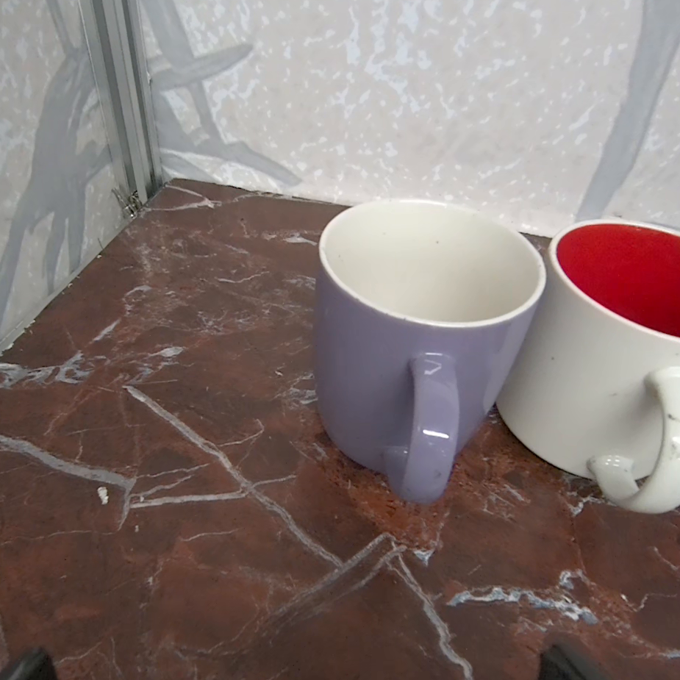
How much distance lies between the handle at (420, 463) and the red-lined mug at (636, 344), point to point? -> 9.1 cm
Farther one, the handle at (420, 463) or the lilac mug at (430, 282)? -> the lilac mug
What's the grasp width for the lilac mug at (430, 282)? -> 7.6 cm
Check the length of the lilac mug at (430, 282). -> 11.4 cm
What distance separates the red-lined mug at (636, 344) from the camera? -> 17.6 cm
